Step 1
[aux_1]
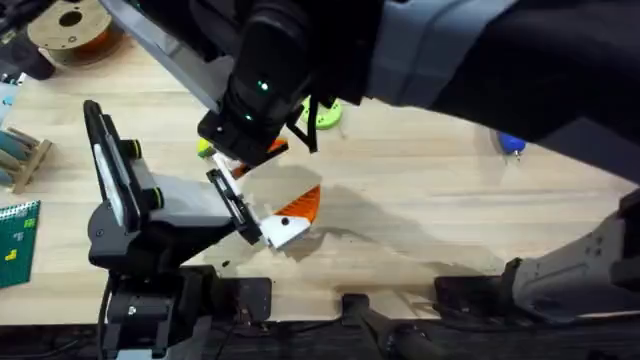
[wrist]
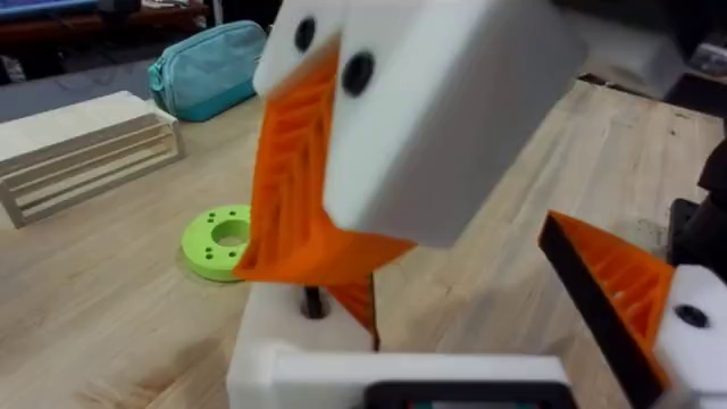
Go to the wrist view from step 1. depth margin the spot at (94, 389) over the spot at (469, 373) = 185 millimeters.
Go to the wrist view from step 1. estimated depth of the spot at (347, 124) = 100 millimeters.
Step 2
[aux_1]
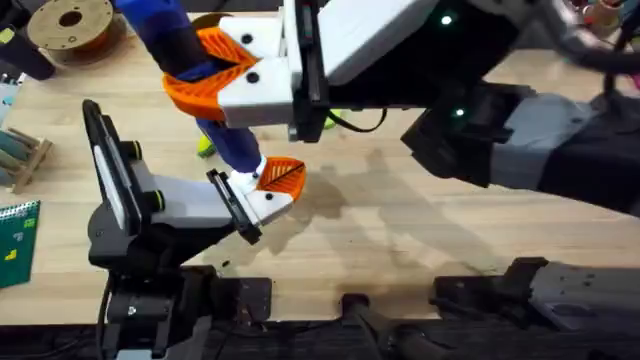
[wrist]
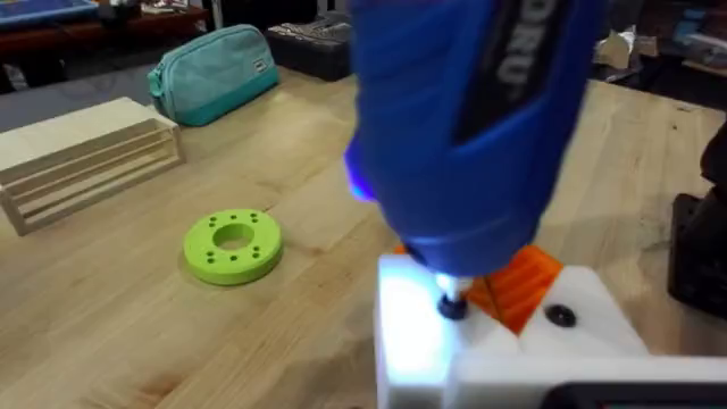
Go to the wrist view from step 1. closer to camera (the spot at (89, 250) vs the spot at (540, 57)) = The spot at (540, 57).
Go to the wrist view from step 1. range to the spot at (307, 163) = 131 millimeters.
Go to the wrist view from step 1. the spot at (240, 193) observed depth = 464 millimeters.
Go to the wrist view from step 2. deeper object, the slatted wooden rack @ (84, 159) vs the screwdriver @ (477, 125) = The slatted wooden rack.
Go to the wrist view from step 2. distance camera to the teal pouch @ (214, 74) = 596 millimeters.
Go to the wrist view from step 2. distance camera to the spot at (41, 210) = 413 millimeters.
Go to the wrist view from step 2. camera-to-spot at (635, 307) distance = 374 millimeters.
